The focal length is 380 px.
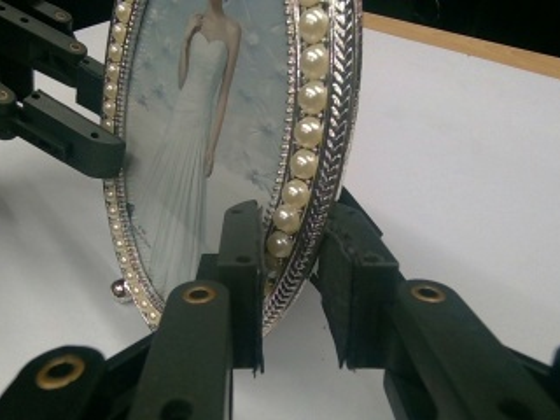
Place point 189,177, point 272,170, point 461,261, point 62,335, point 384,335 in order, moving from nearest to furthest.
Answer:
1. point 384,335
2. point 272,170
3. point 189,177
4. point 62,335
5. point 461,261

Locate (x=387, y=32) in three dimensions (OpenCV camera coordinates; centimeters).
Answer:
(11.2, -18.7, 40.5)

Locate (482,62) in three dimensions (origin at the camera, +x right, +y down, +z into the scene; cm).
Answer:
(18.4, -13.5, 35.8)

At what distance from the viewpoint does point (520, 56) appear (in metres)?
0.36

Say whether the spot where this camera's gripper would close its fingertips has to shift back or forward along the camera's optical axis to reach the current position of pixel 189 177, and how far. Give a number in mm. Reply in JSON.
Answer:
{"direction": "forward", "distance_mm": 23}

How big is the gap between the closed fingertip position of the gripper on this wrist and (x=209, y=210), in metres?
0.03

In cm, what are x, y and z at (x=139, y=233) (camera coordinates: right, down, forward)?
(-6.4, 1.1, 16.9)

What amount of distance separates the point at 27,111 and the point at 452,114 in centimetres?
27.9

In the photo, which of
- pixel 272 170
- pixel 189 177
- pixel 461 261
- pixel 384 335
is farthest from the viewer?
pixel 461 261

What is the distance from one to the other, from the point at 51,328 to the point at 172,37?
0.467ft

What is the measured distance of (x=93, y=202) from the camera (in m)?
0.23

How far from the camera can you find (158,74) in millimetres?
146

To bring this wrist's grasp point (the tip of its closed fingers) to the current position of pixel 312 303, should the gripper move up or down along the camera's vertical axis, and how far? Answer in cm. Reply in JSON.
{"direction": "down", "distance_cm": 3.9}

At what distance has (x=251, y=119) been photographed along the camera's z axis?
0.338 ft

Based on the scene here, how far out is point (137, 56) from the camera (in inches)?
6.17

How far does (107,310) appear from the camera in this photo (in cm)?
17.9

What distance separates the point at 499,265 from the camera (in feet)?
0.66

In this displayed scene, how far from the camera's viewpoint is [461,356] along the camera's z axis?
5.6 cm

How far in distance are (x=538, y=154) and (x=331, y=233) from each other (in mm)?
242

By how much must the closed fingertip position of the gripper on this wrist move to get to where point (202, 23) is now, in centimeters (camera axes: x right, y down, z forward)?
(-2.6, -6.5, 0.4)

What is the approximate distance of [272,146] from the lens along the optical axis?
9.7cm

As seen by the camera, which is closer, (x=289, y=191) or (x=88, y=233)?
(x=289, y=191)

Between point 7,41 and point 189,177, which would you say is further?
point 7,41

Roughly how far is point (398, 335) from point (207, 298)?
36 mm

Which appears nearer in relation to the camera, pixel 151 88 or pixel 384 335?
pixel 384 335

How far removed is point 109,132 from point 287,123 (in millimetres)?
115

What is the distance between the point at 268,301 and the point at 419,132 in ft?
0.75
